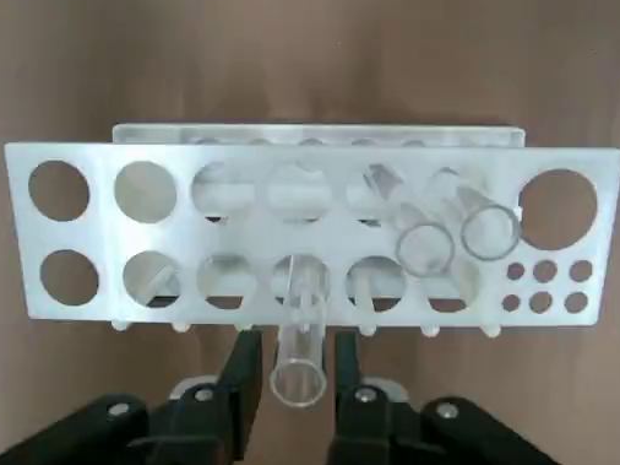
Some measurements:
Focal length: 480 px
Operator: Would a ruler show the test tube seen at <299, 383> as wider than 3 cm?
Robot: No.
